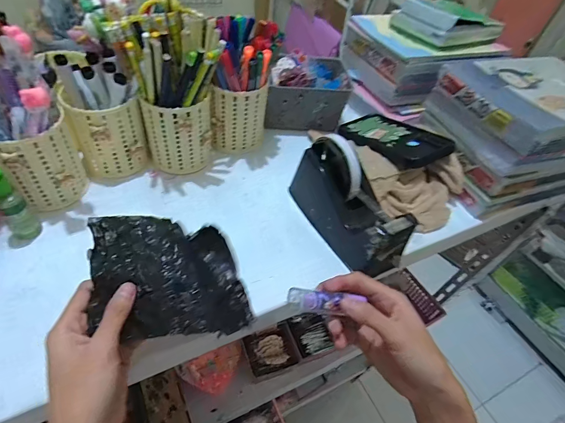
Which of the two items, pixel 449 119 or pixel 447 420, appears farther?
pixel 449 119

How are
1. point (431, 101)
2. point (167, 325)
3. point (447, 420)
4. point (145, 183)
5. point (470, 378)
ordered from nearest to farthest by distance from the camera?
point (167, 325), point (447, 420), point (145, 183), point (431, 101), point (470, 378)

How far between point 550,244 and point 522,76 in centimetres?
120.1

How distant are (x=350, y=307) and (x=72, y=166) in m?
0.341

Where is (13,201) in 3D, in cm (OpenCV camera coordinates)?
(-26.9, -1.0, 31.8)

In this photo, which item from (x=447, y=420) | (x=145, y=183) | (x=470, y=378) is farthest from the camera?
(x=470, y=378)

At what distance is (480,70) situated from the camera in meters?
0.453

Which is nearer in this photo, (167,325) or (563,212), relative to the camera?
(167,325)

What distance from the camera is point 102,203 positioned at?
15.59 inches

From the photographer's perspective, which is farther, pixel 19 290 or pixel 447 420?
pixel 19 290

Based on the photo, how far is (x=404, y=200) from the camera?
440 millimetres

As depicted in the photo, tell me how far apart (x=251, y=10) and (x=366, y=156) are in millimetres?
2091

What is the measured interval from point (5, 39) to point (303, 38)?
6.200ft

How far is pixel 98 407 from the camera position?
0.211 metres

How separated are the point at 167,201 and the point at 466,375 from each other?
1869 mm

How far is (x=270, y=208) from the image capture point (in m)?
0.432

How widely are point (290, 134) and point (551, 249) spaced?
135.3 cm

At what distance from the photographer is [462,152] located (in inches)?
18.08

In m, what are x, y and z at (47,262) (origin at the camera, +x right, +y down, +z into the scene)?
(-0.250, 0.055, 0.341)

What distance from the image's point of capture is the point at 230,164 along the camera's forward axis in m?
0.474

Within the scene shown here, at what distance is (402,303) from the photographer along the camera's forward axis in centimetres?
28.8

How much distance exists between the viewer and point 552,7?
6.570 ft

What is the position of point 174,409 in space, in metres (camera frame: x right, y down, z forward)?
(-0.191, 0.347, 0.573)
